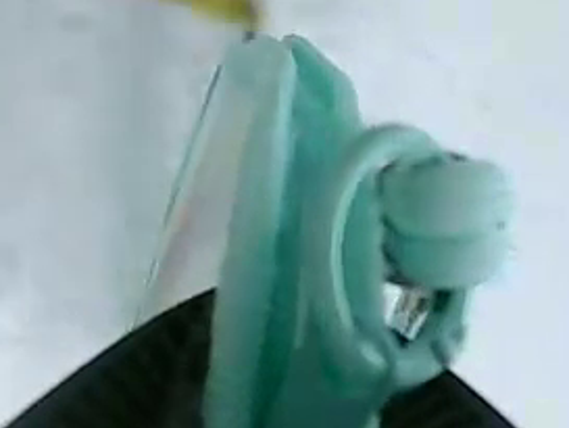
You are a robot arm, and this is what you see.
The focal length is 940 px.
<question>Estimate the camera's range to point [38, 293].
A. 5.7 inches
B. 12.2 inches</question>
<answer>B</answer>
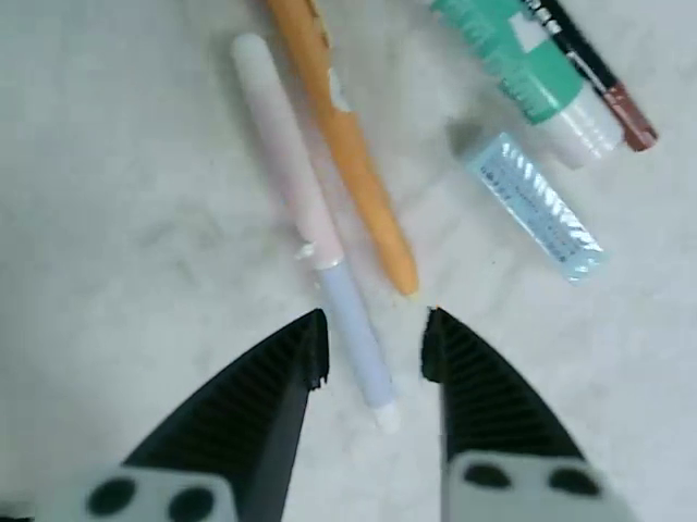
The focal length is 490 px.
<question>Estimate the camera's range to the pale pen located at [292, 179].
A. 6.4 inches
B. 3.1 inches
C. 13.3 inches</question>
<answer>A</answer>
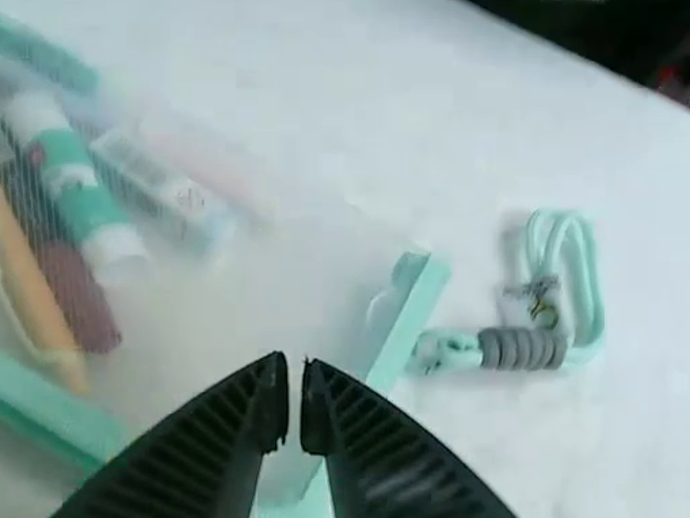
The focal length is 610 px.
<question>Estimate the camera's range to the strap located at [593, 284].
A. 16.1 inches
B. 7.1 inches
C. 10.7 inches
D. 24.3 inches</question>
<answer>C</answer>
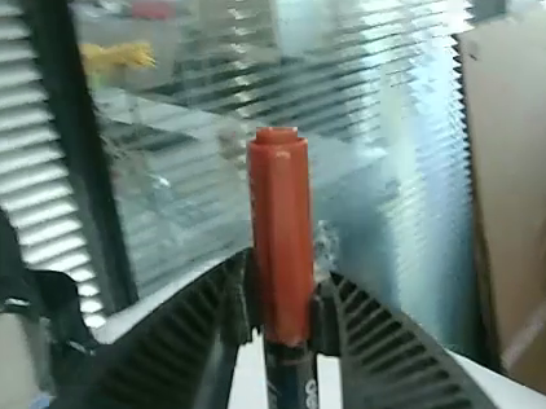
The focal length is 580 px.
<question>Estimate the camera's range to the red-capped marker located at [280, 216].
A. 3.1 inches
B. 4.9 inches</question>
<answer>B</answer>
